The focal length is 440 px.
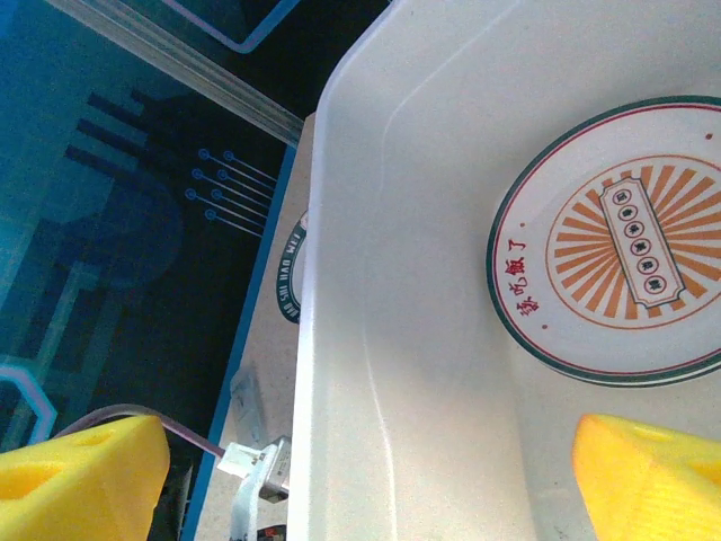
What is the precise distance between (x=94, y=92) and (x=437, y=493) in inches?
26.94

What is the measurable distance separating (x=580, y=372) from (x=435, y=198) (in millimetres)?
149

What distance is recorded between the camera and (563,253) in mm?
299

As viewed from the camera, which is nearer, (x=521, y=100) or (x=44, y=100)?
(x=521, y=100)

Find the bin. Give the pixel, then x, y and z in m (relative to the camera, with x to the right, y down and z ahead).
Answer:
(394, 293), at (0.019, 0.011, 0.254)

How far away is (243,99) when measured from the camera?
2.449 ft

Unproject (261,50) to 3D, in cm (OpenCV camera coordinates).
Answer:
(-15.1, -33.9, 66.0)

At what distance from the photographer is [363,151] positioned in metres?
0.284

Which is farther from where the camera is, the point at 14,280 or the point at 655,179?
the point at 14,280

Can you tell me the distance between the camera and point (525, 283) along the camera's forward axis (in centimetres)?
30.8

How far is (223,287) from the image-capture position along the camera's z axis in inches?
28.32

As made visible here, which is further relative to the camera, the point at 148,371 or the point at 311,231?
the point at 148,371

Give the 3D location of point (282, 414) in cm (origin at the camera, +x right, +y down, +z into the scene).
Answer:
(-9.6, 16.7, 52.8)

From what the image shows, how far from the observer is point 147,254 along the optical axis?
0.647 metres

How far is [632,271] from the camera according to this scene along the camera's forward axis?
0.269 m

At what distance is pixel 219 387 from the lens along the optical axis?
70.2cm

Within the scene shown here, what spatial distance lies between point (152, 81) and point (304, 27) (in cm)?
25.6

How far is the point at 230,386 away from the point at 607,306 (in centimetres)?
57.1
